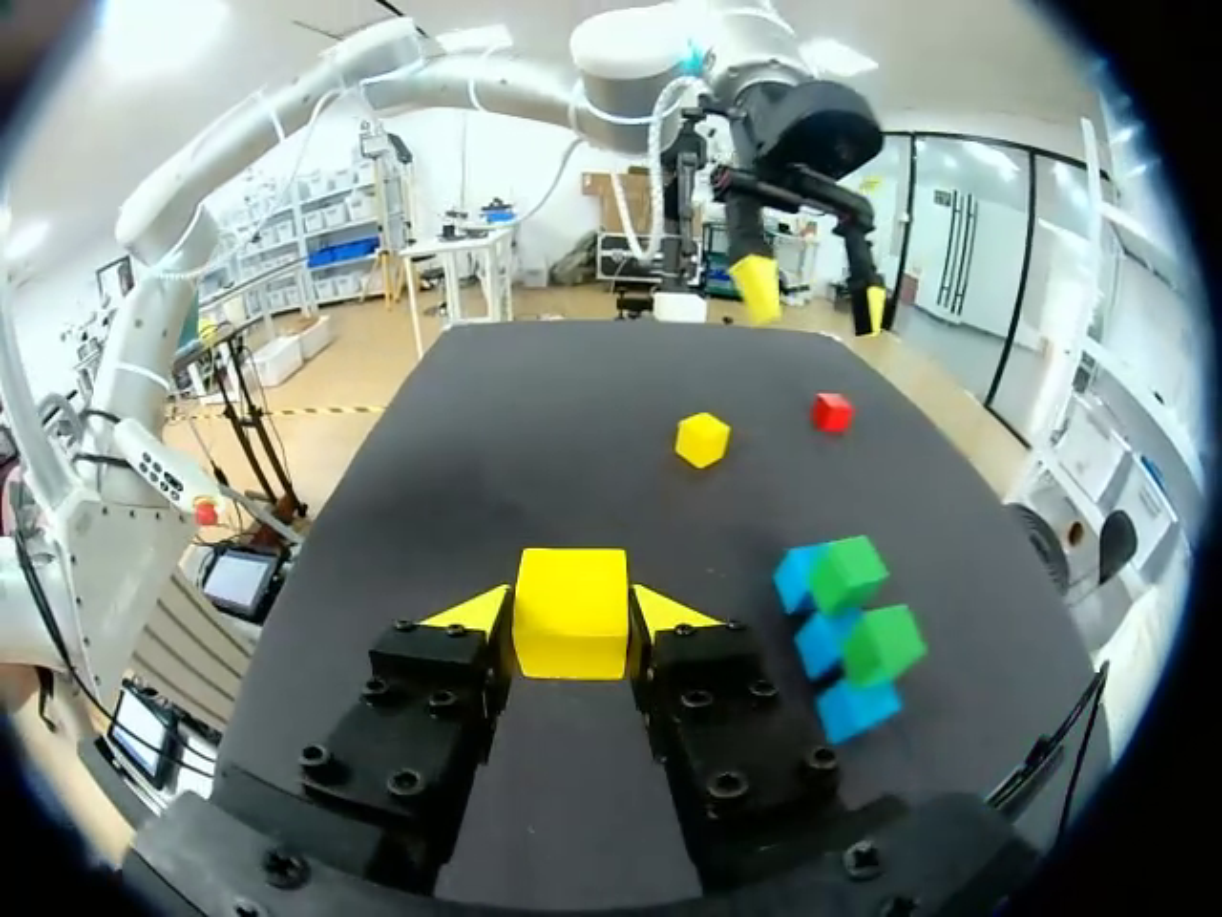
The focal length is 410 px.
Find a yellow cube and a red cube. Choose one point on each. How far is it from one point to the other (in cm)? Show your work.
Yellow cube: pixel (701, 440), depth: about 31.2 cm
Red cube: pixel (833, 411), depth: about 35.6 cm
Offset across the image: about 16.4 cm
Depth offset = 35.6 - 31.2 = 4.4 cm
Straight-line distance = sqrt(offset across the image^2 + depth offset^2) = sqrt(16.4^2 + 4.4^2) = 17.0 cm
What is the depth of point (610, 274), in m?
3.482
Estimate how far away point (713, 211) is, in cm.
361.3
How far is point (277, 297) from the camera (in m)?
3.603
